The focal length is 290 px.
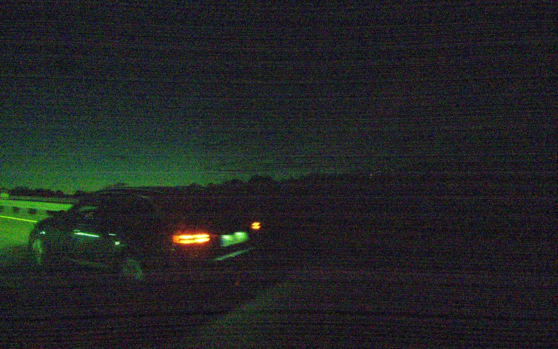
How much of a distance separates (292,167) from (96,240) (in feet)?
73.5

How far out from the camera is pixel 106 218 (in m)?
4.11

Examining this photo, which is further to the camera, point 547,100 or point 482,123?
point 482,123

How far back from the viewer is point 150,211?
3.94m

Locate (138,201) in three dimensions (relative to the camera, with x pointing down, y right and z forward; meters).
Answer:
(0.28, -1.89, 3.83)

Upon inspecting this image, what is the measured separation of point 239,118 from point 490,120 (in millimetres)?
17826

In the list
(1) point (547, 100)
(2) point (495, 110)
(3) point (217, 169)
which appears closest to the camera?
(1) point (547, 100)

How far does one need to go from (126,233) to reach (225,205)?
1452 millimetres

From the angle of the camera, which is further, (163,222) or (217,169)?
(217,169)

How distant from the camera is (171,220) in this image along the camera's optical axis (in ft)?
10.9

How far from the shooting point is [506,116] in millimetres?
15710

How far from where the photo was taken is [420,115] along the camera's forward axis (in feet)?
60.5

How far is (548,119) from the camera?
16887 mm

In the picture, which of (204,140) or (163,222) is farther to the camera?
(204,140)

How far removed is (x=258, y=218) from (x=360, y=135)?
1917 cm

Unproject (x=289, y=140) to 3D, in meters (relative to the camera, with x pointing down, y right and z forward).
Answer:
(-3.40, 0.91, 25.85)

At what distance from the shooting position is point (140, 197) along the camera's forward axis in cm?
381

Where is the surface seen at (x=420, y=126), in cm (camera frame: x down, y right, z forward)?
(-379, 1052, 2132)

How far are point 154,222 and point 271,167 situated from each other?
2123 centimetres

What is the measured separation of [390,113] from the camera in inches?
648

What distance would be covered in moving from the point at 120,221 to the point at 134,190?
1.45ft

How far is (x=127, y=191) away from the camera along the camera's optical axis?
400cm

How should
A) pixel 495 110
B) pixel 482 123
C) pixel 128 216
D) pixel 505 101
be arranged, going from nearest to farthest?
pixel 128 216
pixel 505 101
pixel 495 110
pixel 482 123
